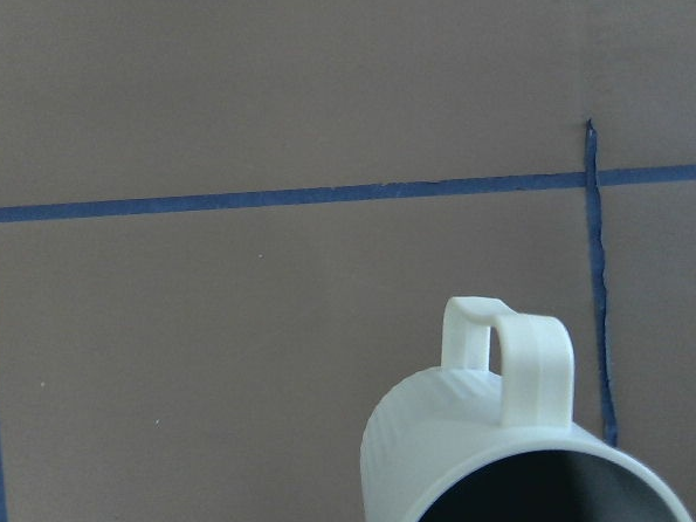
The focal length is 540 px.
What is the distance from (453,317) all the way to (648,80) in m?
0.244

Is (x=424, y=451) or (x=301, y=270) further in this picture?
(x=301, y=270)

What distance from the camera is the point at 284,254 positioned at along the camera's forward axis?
355mm

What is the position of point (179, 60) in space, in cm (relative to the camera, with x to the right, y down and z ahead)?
(-11.0, -13.1, 35.7)

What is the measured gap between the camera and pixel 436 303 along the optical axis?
0.355 metres

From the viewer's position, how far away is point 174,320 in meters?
0.355

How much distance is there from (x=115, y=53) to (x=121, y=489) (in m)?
0.287

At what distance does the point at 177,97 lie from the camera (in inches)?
14.04

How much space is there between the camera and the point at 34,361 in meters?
0.355

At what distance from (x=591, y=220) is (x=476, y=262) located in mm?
79

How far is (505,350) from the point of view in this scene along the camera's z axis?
160 mm

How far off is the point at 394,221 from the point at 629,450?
0.213 metres

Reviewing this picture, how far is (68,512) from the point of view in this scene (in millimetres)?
353

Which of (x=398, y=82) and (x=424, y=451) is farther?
(x=398, y=82)

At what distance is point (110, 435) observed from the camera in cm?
35.4

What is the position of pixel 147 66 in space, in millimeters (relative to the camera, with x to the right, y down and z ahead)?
(-131, -128, 357)

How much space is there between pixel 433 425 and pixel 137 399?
253 mm

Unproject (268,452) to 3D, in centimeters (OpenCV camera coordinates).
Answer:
(-5.2, 12.6, 35.4)

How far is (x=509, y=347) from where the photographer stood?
6.29 inches

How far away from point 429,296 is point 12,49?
319 millimetres
